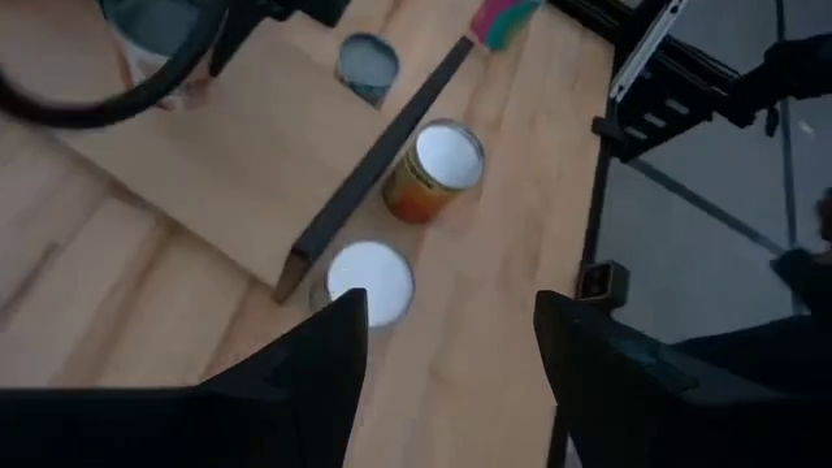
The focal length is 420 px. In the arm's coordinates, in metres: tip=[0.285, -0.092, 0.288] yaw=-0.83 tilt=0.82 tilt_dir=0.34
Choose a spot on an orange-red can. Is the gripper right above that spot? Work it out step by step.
Orange-red can: pixel (440, 167)
Going straight down, the gripper lands at: (299, 380)
Offset right in the picture ≈ 0.086 m
Offset up in the picture ≈ 0.172 m
Picture right, in the arm's axes = (cos(yaw), sin(yaw)) = (cos(-0.83), sin(-0.83)) = (0.675, -0.738)
Picture up, in the arm's axes = (-sin(yaw), cos(yaw)) = (0.738, 0.675)
Move = offset right · picture right + offset up · picture up = 0.086 · (0.675, -0.738) + 0.172 · (0.738, 0.675) = (0.185, 0.053) m
Target = tip + move = (0.285, -0.092) + (0.185, 0.053) = (0.470, -0.039) m
Distance to move = √(0.185² + 0.053²) = 0.192 m
Lined up (within 0.02 m)? 0.192 ≥ 0.02, so no
